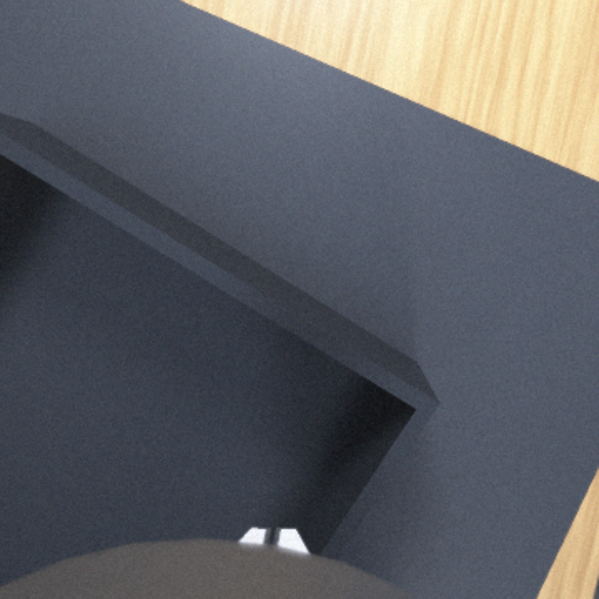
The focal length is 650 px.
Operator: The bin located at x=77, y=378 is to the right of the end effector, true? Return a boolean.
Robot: false
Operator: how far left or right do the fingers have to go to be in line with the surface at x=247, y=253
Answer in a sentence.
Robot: I'd say 3.1 centimetres to the left.
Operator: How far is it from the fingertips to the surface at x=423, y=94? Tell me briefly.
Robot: About 23.7 centimetres.
